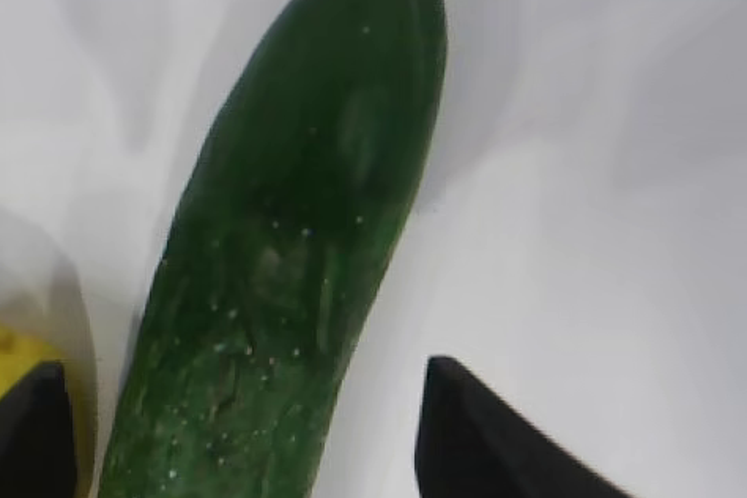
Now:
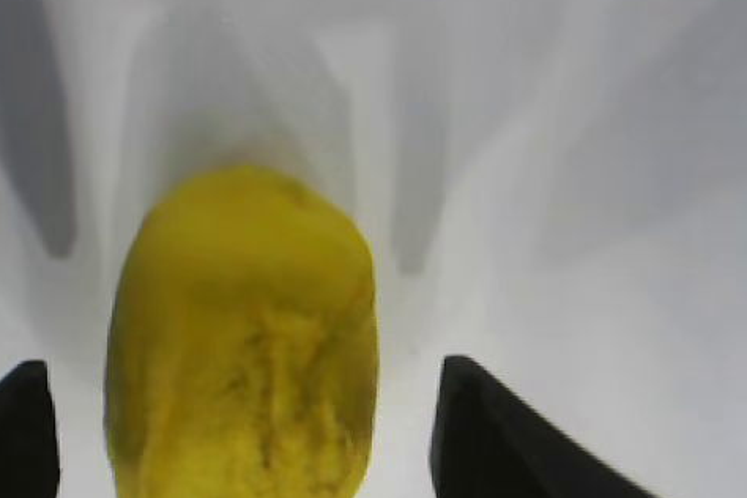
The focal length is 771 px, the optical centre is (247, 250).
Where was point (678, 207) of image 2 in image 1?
hidden
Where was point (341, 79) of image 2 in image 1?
[61, 227]
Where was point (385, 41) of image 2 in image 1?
[85, 199]
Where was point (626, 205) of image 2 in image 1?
hidden
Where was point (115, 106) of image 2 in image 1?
out of view
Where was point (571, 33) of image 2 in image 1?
hidden
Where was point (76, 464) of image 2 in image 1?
out of view
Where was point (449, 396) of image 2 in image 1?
on the gripper
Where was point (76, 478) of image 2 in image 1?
out of view
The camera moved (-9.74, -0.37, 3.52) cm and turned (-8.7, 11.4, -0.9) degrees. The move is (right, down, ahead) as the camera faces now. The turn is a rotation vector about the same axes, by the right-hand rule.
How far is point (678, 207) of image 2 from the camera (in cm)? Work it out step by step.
In image 1: hidden, so can't triangulate
Depth ≈ 14.0 cm
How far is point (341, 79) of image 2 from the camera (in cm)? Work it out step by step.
In image 1: (61, 227)
Lens distortion: small
Without the rotation = (61, 227) rotated by (8.7, -11.4, 0.9) degrees = (-116, 97)
Disparity in x = -116 - 341 = -457 px
Pixels from centre = -116 - 247 = -363 px
Depth = (focal length · move right - pixels from centre · move ahead) / disparity = (771 · (-9.74) - (-363) · 3.52) / (-457) = (-7509.54 - (-1277.76)) / (-457) = -6231.78 / (-457) = 13.6 cm
